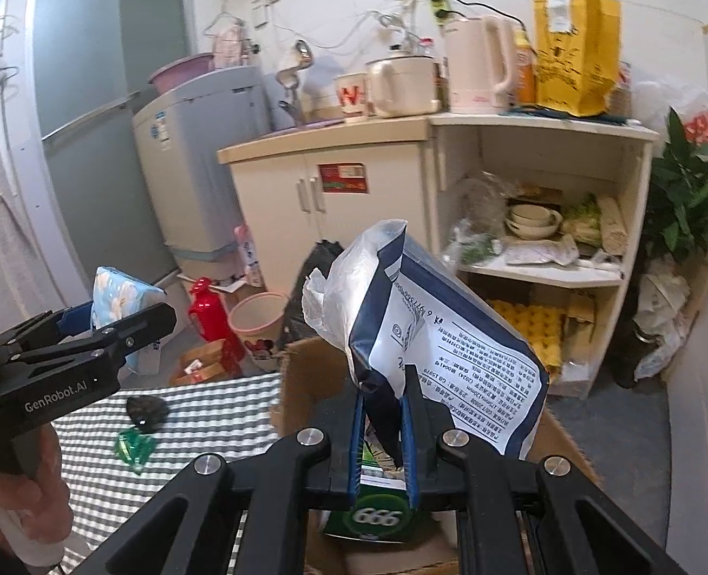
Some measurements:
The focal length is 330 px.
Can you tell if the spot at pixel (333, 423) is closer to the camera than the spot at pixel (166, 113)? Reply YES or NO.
YES
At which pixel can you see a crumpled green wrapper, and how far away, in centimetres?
(135, 446), 37 cm
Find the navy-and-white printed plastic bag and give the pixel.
(436, 351)
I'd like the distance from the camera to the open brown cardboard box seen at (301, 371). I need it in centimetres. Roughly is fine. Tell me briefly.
Somewhere near 39 cm.
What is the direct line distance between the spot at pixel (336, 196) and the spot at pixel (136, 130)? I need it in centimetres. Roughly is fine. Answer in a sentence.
It comes to 101 cm.
